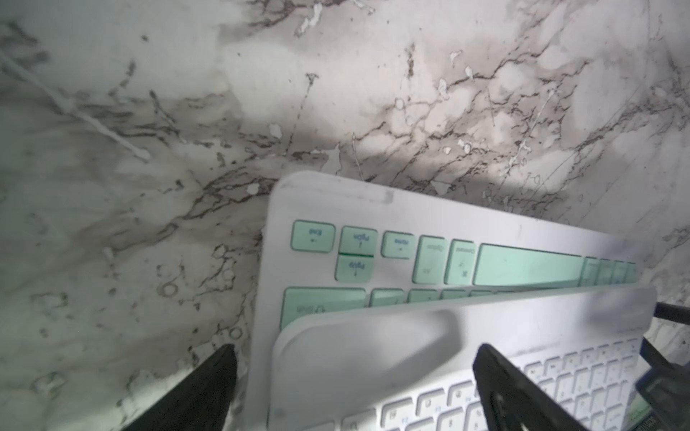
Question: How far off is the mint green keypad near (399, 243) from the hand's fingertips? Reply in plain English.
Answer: Distance from the claw tips to the mint green keypad near (399, 243) is estimated at 4.6 cm.

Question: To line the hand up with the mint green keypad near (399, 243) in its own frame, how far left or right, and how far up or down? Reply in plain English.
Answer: In the gripper's own frame, pointing the fingers straight at the mint green keypad near (399, 243) calls for a shift of 1.7 cm to the right and 4.1 cm up.

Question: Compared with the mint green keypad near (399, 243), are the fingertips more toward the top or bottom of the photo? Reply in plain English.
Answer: The fingertips are nearer the bottom of the photo than the mint green keypad near (399, 243).

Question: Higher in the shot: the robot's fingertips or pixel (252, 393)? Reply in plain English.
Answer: In the shot, the robot's fingertips appear higher than pixel (252, 393).

